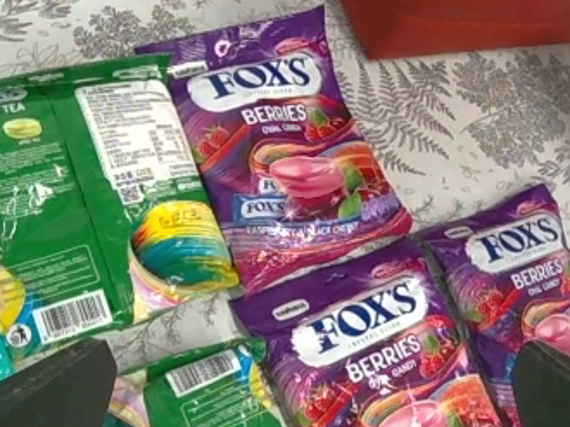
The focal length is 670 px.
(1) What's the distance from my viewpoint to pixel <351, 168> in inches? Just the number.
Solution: 17.4
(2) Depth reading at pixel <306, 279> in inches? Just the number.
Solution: 16.5
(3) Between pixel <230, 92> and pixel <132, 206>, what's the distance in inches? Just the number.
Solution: 4.1
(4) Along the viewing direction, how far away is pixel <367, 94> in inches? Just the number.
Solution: 19.9
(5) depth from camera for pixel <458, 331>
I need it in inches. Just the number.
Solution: 17.3
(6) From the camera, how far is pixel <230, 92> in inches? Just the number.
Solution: 16.9
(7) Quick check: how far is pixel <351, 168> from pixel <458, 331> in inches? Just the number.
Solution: 5.1
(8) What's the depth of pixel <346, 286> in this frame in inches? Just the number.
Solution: 16.6
